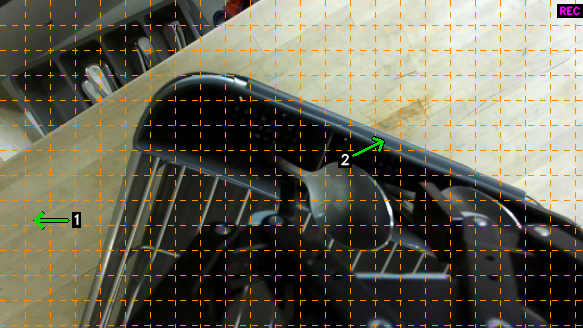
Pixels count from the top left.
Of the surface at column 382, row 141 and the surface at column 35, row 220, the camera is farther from the surface at column 35, row 220.
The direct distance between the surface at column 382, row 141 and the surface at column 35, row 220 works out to 36.0 centimeters.
